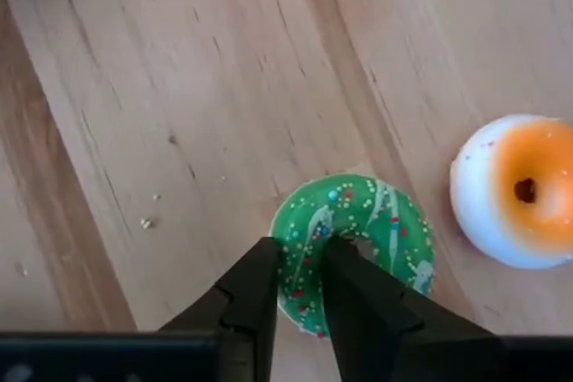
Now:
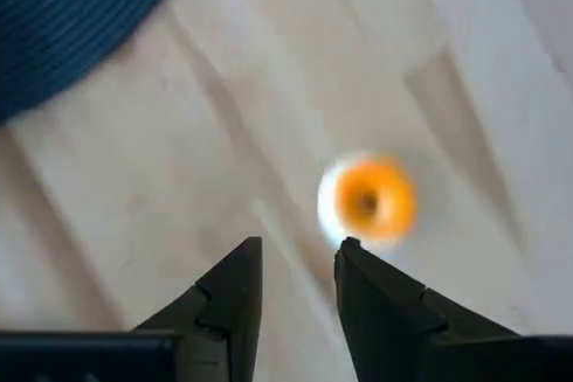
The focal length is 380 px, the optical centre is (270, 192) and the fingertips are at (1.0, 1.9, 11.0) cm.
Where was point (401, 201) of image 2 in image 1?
out of view
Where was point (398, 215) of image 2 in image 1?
out of view
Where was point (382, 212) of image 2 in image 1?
[554, 204]
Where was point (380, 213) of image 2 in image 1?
[549, 206]
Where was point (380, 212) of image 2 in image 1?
[549, 204]
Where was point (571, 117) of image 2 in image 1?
out of view
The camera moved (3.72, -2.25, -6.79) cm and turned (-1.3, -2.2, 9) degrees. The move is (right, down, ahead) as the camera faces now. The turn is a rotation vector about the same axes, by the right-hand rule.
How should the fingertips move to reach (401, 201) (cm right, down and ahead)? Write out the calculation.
Same point in image 1: out of view, so can't triangulate
Depth ≈ 16.7 cm
Right of the camera = (x - centre x) × depth / focal length = (401 - 270) × 16.7 / 380 = 5.8 cm
Down from the camera = (y - centre y) × depth / focal length = (201 - 192) × 16.7 / 380 = 0.4 cm
Offset = (right, down, depth) - fingertips = (5.8, 0.4, 16.7) - (1.0, 1.9, 11.0) = (4.8, -1.5, 5.7) cm
Between the fingers? no
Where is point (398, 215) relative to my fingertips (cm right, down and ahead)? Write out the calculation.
Same point in image 1: out of view, so can't triangulate
Depth ≈ 16.7 cm
Right of the camera = (x - centre x) × depth / focal length = (398 - 270) × 16.7 / 380 = 5.6 cm
Down from the camera = (y - centre y) × depth / focal length = (215 - 192) × 16.7 / 380 = 1.0 cm
Offset = (right, down, depth) - fingertips = (5.6, 1.0, 16.7) - (1.0, 1.9, 11.0) = (4.6, -0.9, 5.7) cm
Between the fingers? no
